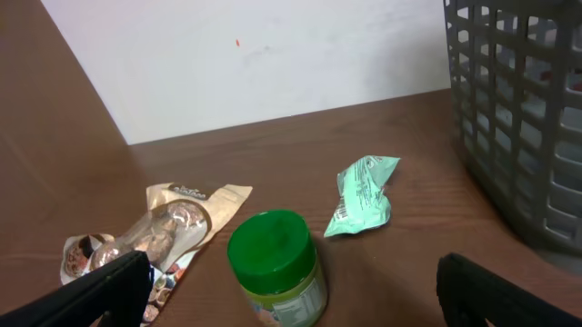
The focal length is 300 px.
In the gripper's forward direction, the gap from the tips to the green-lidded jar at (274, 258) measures 9.1 cm.
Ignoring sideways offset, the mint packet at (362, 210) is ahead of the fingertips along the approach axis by 17.2 cm.
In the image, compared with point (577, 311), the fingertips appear higher.
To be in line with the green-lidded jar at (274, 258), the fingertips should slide 1.3 cm to the left.
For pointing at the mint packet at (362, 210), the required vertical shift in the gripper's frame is down.
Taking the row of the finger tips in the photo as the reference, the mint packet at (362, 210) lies above it.
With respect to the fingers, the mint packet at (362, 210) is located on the right.
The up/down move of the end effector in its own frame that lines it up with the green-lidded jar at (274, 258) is 8.3 cm down.
